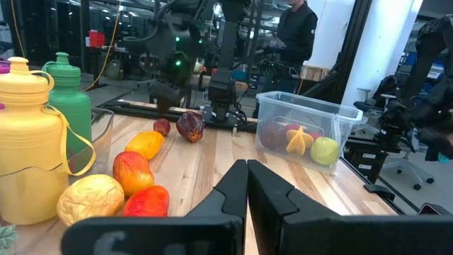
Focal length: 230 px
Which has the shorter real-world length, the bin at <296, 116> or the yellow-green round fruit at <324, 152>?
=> yellow-green round fruit
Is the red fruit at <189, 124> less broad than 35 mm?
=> No.
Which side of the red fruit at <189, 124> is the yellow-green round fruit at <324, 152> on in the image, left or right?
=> right
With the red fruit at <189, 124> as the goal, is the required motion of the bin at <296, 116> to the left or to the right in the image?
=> left
